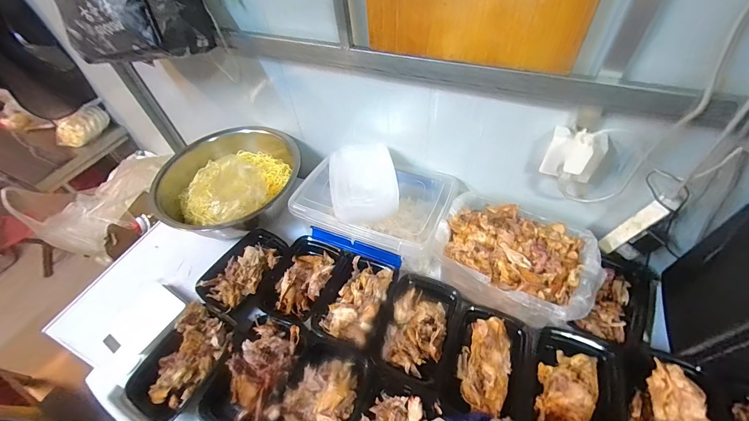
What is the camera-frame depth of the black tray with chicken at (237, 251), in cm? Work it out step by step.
Edge pixels: (267, 230), (218, 312)
Physical span parallel to the image plane: about 22.6 cm
Apparent span = sqrt((267 - 218)^2 + (312 - 230)^2) = 96 px
Focal length: about 320 px
Distance from the camera = focal length * physical span / apparent span = 320 * 22.6 / 96 = 75.3 cm
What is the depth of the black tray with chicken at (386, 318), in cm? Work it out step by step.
Edge pixels: (432, 278), (399, 378)
Physical span parallel to the image plane: about 21.4 cm
Apparent span = sqrt((432 - 399)^2 + (378 - 278)^2) = 105 px
Distance from the camera = focal length * physical span / apparent span = 320 * 21.4 / 105 = 65.2 cm
